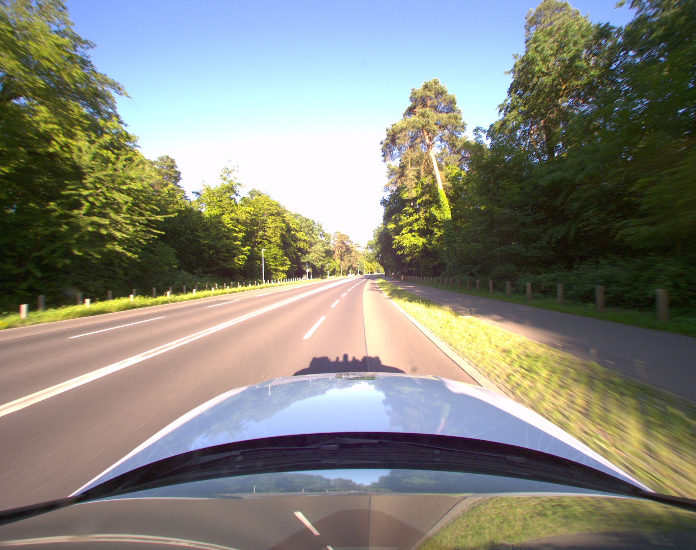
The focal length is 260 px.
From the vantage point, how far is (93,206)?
1461 cm

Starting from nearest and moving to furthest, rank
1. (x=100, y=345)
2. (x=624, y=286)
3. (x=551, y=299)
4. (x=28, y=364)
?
1. (x=28, y=364)
2. (x=100, y=345)
3. (x=624, y=286)
4. (x=551, y=299)

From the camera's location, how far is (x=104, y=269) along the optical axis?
1661cm

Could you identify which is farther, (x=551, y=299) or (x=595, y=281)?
(x=551, y=299)

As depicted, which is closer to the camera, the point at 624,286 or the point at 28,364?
the point at 28,364

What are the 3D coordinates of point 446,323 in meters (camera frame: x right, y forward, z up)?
(2.64, 7.34, -1.39)

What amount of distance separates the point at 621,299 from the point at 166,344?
12.6m

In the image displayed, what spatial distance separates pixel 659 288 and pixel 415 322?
588 centimetres

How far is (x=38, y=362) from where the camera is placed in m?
4.54

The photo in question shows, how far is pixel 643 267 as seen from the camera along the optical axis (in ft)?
24.8

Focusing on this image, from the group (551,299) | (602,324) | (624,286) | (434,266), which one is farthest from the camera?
(434,266)

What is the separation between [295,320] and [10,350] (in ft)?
19.9

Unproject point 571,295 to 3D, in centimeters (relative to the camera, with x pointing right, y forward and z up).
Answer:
(825, 984, -82)

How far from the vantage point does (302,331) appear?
6.83 m

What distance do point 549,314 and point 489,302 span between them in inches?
137

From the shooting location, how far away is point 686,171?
6.06 m

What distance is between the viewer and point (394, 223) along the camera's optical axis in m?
36.9

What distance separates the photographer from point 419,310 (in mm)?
10266

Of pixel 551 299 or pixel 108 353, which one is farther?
pixel 551 299

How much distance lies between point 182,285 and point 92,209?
900 cm

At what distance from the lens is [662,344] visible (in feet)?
15.9

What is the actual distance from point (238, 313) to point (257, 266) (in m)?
31.8

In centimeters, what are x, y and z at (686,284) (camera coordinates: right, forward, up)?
(804, 628, -26)
